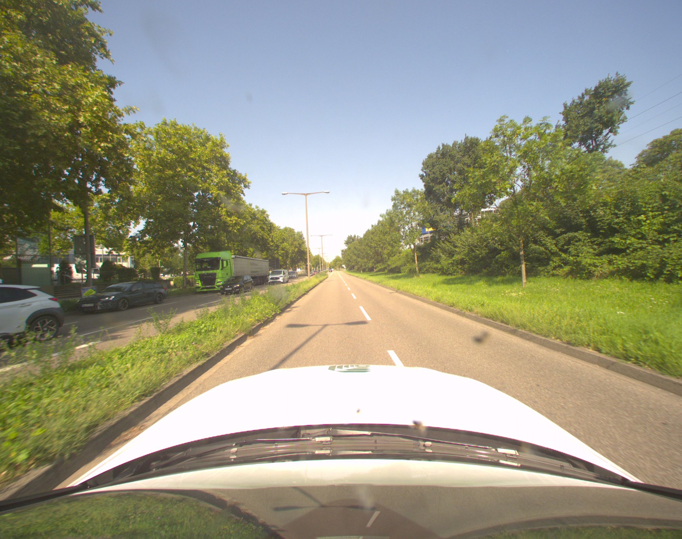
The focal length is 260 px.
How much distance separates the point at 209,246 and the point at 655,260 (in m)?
35.0

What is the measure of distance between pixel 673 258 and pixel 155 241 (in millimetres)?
32011

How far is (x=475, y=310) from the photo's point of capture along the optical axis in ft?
25.1

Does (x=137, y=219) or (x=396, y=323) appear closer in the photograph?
(x=396, y=323)

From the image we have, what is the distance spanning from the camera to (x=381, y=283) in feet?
78.1

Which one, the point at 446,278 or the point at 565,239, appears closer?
the point at 565,239

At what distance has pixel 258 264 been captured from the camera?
3377cm

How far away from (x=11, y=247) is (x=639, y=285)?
26.8 meters

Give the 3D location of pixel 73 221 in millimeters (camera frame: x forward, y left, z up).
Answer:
(35407, 37788, 6314)

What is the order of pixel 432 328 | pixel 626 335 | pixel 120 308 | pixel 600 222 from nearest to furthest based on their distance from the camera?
pixel 626 335, pixel 432 328, pixel 600 222, pixel 120 308

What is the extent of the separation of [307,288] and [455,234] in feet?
63.5

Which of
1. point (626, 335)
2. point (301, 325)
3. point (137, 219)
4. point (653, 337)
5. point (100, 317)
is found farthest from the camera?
point (137, 219)

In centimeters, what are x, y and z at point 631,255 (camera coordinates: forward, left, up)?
(961, -1076, 47)

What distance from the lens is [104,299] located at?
12.2m

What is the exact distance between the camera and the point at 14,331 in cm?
589

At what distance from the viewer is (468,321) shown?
740 centimetres

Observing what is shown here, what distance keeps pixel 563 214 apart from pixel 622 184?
7.58 feet

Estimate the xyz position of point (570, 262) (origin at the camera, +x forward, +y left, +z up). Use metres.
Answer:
(11.70, -10.28, 0.26)

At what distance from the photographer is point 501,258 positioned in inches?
638

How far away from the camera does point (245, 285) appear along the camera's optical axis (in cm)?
2026

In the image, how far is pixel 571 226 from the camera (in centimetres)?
1305

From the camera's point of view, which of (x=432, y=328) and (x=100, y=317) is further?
(x=100, y=317)

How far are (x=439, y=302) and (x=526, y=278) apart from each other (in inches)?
256
